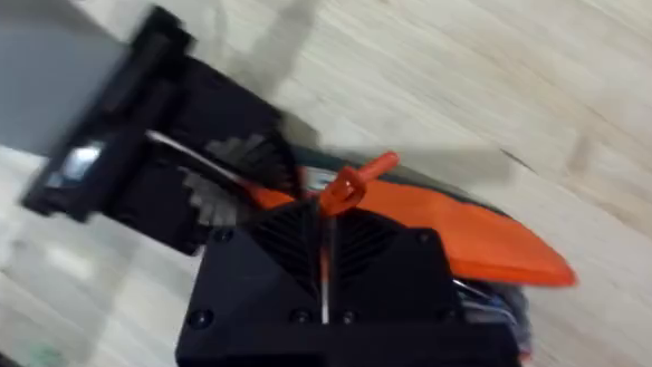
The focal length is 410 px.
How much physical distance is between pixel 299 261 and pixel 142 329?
0.265m

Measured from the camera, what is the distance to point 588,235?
13.28 inches

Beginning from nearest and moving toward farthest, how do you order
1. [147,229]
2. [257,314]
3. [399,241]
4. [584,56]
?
[257,314] < [399,241] < [147,229] < [584,56]

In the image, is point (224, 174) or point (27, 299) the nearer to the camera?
point (224, 174)

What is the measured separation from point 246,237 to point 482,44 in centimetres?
27.5

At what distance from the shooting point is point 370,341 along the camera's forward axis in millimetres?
108

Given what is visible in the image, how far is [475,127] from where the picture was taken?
1.114ft

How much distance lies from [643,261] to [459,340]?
0.322 m

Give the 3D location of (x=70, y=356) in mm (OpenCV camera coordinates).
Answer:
(-224, 152, 359)

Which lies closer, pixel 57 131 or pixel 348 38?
pixel 57 131

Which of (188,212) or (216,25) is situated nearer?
(188,212)

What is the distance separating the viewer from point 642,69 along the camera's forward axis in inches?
13.15

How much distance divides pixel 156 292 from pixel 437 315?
29.3 cm

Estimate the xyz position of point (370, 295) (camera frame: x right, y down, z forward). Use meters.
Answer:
(0.015, 0.037, 0.138)

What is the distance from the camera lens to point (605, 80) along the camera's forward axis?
33.5 cm

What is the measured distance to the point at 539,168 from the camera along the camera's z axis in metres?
0.338

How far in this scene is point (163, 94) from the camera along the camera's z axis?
0.574ft

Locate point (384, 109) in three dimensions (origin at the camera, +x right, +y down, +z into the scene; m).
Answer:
(0.049, -0.062, 0.342)

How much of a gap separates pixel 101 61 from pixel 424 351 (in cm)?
15.9

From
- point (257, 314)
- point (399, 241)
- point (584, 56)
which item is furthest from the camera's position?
point (584, 56)

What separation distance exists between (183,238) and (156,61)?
0.085 m

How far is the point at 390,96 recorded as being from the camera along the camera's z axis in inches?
13.47

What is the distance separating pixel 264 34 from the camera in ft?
1.136
